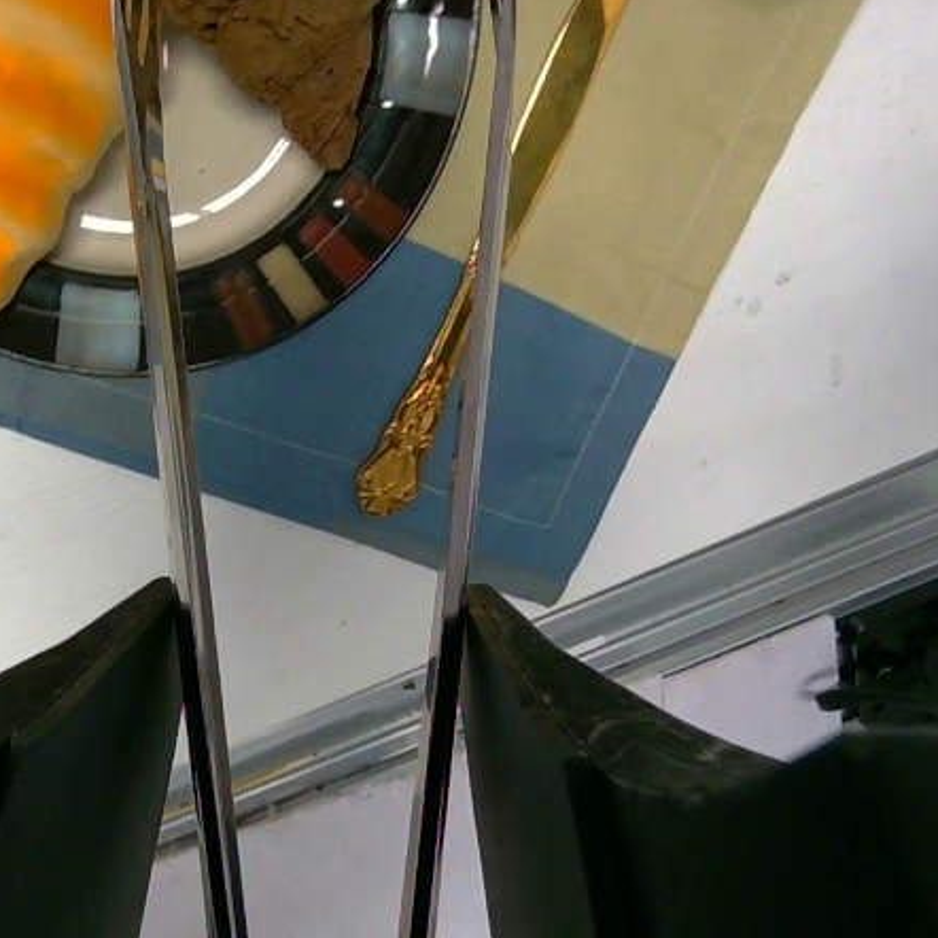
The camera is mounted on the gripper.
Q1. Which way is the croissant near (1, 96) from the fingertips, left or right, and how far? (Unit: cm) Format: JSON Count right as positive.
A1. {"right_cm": -8.8}

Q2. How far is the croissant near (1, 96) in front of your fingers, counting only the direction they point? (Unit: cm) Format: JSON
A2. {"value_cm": 14.0}

